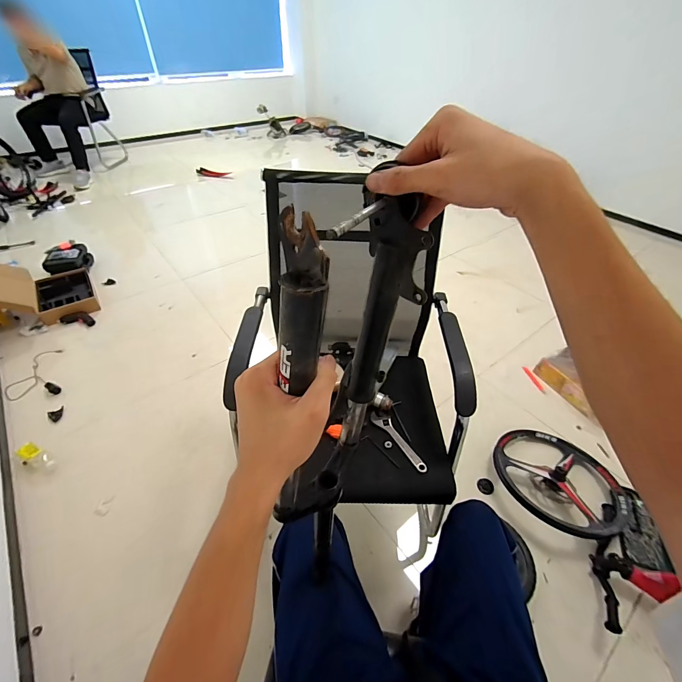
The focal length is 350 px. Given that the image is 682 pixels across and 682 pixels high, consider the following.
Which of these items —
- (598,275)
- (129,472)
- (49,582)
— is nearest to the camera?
(598,275)

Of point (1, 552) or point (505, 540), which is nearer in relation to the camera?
point (505, 540)

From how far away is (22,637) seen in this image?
892 mm

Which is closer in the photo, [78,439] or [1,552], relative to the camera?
[1,552]

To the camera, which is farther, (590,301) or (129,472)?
(129,472)

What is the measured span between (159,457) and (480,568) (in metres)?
1.137

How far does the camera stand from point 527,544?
43.11 inches

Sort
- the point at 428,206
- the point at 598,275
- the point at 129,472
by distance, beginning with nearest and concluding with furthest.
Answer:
1. the point at 598,275
2. the point at 428,206
3. the point at 129,472

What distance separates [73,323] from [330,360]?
6.720 feet

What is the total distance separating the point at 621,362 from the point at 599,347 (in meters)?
0.016

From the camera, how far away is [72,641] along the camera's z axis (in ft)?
3.005

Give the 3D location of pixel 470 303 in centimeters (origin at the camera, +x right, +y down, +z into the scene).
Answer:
(69.0, -19.9, 184.1)

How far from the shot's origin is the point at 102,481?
3.972ft

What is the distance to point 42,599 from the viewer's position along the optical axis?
97.6 cm

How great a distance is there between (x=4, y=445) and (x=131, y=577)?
75.3cm

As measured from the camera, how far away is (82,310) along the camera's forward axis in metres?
1.866

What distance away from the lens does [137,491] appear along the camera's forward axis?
3.920ft

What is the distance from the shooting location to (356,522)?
111.7cm

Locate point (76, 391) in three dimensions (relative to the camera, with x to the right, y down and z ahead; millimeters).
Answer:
(-1173, 223, 1537)

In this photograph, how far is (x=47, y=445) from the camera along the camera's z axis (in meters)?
1.323

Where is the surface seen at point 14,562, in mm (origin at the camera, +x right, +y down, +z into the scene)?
(-953, 645, 1012)

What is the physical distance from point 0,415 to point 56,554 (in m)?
0.695

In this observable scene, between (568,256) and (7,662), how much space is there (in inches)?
52.91
